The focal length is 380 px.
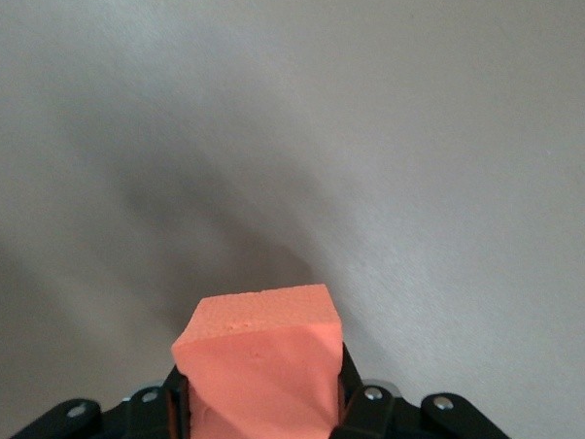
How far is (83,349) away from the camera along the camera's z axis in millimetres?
212

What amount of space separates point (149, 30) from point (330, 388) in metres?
0.205

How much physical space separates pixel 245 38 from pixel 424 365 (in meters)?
0.208

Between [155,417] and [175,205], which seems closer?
[155,417]

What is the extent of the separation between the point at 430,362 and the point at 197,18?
0.761 ft

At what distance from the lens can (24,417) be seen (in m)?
0.212

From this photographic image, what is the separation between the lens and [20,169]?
8.32 inches

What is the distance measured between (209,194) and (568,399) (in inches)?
9.05

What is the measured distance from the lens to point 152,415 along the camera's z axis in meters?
0.104

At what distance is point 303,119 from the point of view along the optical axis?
0.208 m

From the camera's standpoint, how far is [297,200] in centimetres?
20.9

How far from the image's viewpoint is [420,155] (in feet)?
0.678

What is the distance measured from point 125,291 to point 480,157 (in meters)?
0.211

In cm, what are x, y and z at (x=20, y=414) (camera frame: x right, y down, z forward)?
(-15.5, 11.1, 21.2)

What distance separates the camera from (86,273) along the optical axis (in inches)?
8.31

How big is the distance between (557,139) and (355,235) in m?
0.123

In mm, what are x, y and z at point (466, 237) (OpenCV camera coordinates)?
(96, 10, 207)

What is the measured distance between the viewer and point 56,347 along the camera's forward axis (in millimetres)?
212

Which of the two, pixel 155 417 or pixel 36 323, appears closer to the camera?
pixel 155 417

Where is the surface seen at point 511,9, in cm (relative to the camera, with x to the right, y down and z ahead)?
(12.1, -11.6, 20.5)

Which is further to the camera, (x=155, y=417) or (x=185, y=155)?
(x=185, y=155)
